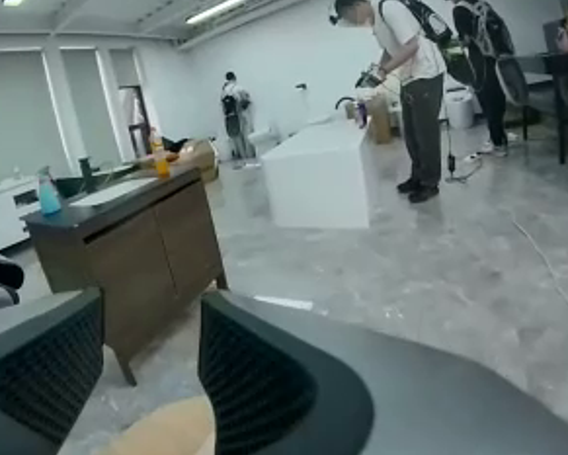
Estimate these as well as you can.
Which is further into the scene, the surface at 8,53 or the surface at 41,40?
The surface at 41,40.

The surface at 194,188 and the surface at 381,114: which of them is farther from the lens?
The surface at 381,114.

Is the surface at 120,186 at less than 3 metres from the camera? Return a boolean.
True

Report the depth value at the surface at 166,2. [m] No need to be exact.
Roughly 3.4 metres.

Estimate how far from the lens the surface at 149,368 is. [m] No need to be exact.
Roughly 1.2 metres.

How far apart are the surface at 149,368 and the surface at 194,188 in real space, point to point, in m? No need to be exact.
Roughly 0.9 metres.

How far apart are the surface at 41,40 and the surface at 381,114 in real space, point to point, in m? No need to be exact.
Roughly 5.0 metres.

